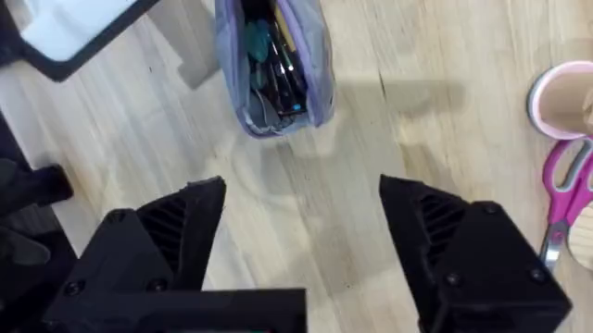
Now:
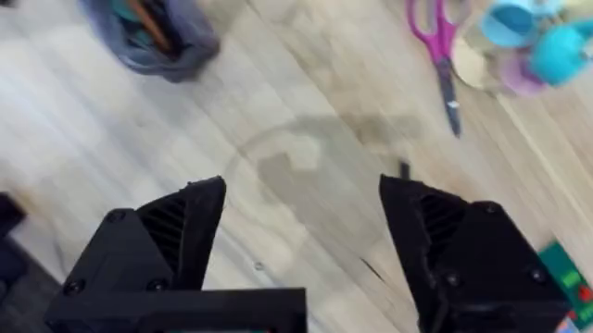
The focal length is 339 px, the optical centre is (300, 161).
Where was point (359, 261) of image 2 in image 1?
out of view
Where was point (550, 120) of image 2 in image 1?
out of view
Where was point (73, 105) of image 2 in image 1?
[157, 111]
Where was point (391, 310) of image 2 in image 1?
out of view
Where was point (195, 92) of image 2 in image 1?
[286, 149]
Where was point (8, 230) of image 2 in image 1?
[50, 203]
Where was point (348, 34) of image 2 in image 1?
[473, 157]
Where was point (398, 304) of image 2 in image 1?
out of view
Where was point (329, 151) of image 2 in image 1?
[395, 260]
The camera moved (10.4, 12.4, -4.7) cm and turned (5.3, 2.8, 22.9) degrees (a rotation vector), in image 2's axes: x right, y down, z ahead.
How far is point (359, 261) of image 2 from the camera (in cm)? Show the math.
Match in image 1: out of view, so can't triangulate
Depth: about 49.3 cm
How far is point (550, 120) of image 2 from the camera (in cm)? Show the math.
Match in image 1: out of view, so can't triangulate
Depth: about 47.4 cm
